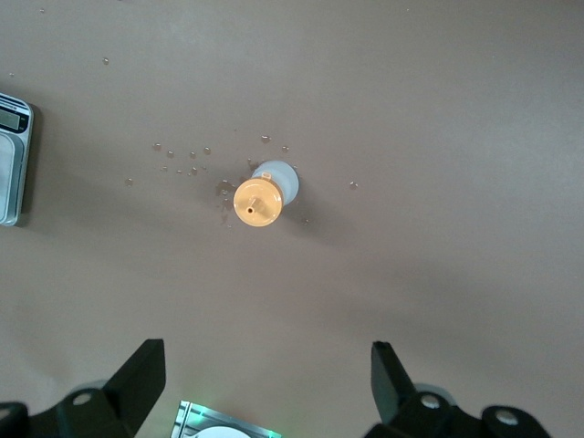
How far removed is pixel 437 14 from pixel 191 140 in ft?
1.27

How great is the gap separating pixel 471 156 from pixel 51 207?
665 mm

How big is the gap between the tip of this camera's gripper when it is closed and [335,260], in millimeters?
399

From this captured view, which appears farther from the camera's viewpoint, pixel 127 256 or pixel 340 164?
pixel 127 256

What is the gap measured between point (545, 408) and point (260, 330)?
48.7 centimetres

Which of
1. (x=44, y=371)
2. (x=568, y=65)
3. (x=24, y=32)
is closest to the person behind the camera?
(x=568, y=65)

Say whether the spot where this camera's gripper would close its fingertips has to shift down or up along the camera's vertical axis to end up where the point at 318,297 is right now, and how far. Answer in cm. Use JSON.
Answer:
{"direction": "down", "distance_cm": 6.6}

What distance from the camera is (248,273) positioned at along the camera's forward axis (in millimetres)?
574

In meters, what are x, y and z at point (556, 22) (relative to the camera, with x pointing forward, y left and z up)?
(0.459, -0.343, 0.259)

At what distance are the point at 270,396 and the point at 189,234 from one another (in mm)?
321

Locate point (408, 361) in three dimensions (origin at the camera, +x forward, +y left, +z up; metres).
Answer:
(0.582, -0.189, -0.234)

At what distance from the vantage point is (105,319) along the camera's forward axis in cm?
61.8

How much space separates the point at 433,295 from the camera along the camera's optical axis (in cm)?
55.3

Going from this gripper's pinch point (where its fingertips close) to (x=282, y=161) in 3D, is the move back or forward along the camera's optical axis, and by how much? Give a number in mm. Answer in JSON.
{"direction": "forward", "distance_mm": 365}

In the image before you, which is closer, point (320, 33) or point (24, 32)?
point (320, 33)

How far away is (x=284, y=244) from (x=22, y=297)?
48.4cm

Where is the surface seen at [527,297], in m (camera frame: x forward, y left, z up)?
(0.540, -0.361, -0.120)

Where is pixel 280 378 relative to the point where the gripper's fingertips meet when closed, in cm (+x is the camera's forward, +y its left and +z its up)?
(44.7, 1.3, -21.4)

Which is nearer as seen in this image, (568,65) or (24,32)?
(568,65)

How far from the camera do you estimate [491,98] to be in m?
0.48

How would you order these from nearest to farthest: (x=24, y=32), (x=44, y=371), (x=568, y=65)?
1. (x=568, y=65)
2. (x=24, y=32)
3. (x=44, y=371)

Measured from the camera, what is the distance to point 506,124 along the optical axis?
0.49 m

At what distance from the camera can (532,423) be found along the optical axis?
9.3 centimetres

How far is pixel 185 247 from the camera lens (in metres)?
0.57

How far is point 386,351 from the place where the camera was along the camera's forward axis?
0.14 metres

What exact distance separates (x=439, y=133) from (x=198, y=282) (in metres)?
0.44

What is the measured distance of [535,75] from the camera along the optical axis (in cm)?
47.4
